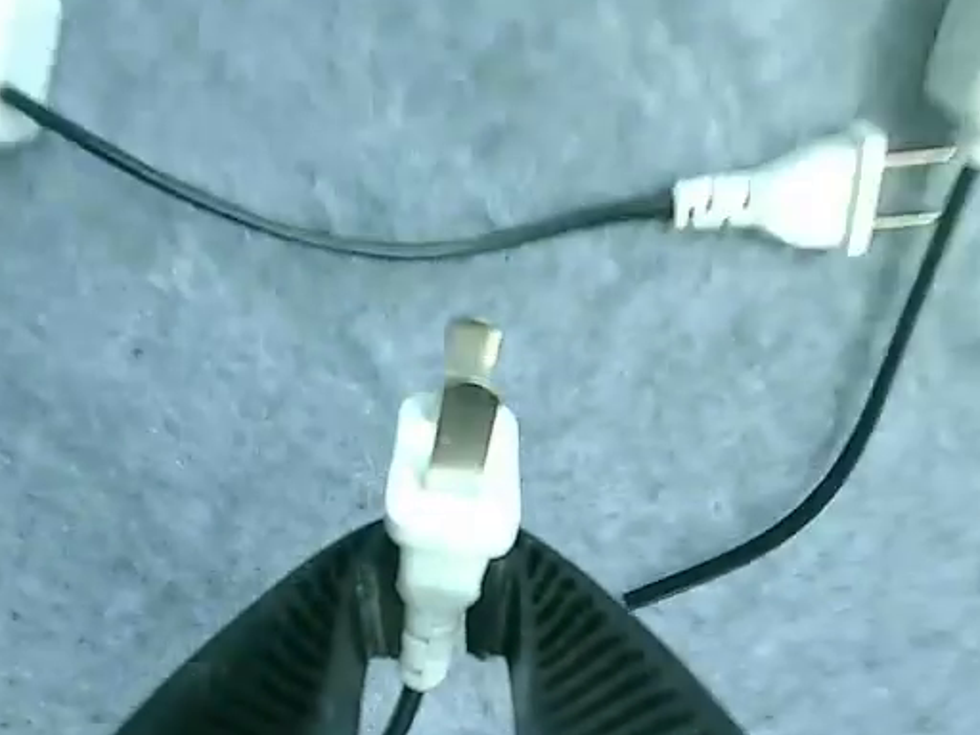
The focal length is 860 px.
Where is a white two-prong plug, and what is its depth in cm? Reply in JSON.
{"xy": [812, 200], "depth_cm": 17.0}
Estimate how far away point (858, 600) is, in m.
0.222
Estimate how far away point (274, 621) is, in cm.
10.2
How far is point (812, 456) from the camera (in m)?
0.205
